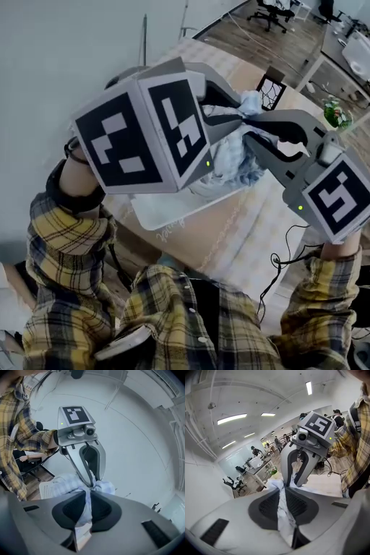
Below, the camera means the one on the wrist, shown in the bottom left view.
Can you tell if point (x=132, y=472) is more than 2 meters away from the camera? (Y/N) N.
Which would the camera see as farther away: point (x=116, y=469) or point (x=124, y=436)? Point (x=116, y=469).
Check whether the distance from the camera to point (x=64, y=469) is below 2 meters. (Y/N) Y.
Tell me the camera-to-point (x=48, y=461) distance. ~1.24 meters.
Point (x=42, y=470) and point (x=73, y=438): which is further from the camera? Point (x=42, y=470).
